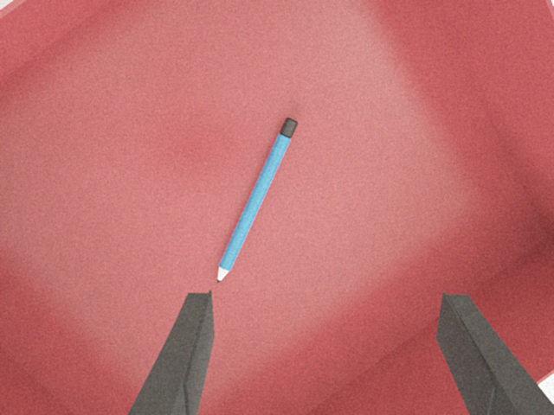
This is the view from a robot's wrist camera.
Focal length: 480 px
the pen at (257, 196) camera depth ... 10.8 inches
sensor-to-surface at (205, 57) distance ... 10.2 inches
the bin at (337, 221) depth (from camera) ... 11.7 inches
